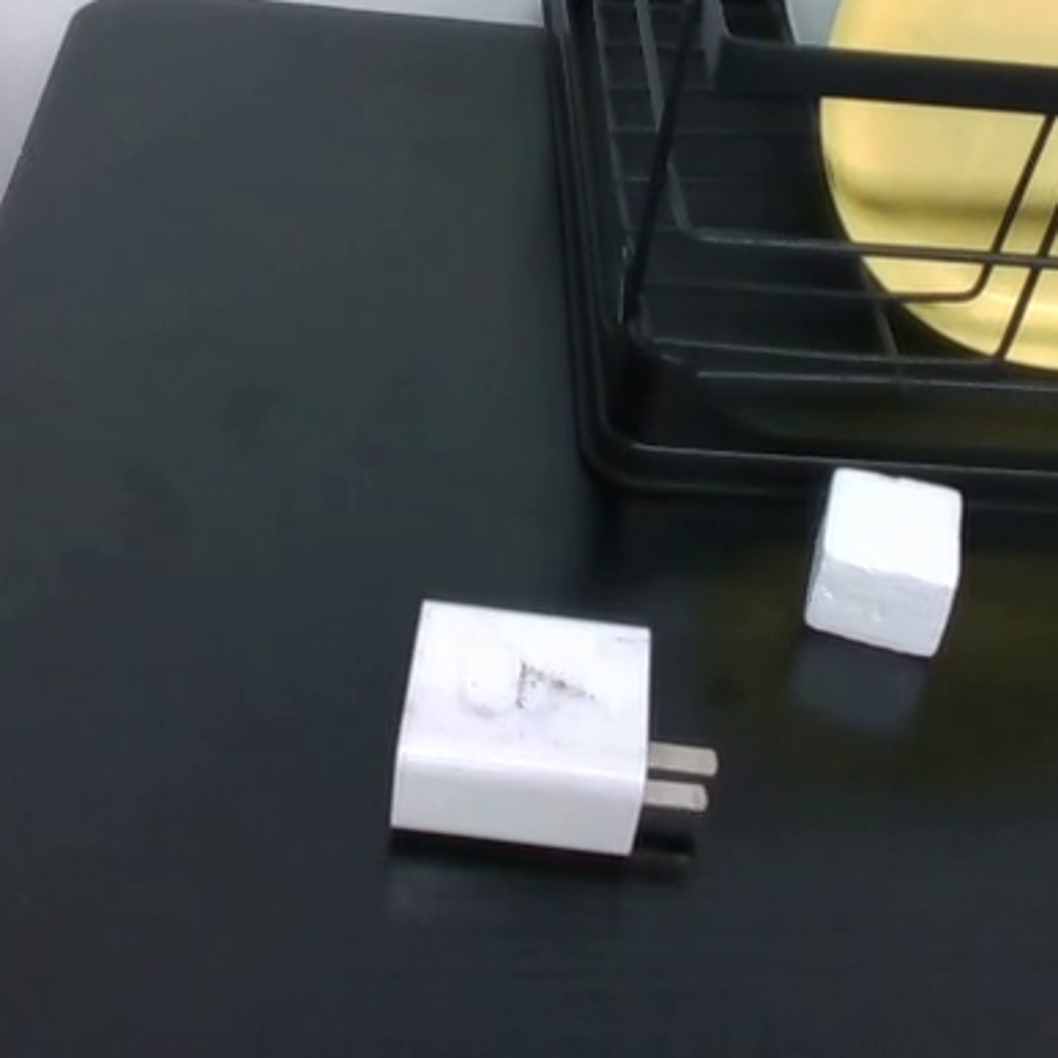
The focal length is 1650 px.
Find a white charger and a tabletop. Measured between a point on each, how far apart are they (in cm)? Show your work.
White charger: pixel (531, 725), depth ~ 36.0 cm
Tabletop: pixel (231, 433), depth ~ 46.4 cm
Difference across the image ~ 10.8 cm
Depth difference = 46.4 - 36.0 = 10.4 cm
Distance = sqrt(difference across the image**2 + depth difference**2) = sqrt(10.8**2 + 10.4**2) = 15.0 cm
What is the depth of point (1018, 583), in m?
0.454
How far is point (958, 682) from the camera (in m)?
0.422
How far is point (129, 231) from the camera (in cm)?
53.4
